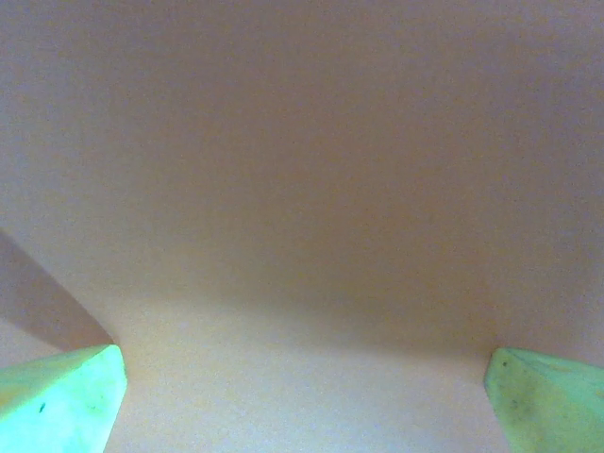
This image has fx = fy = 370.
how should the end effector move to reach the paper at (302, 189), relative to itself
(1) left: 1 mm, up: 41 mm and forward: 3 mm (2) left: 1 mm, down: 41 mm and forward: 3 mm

(1)

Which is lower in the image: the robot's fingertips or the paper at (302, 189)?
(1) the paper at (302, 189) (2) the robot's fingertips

(2)

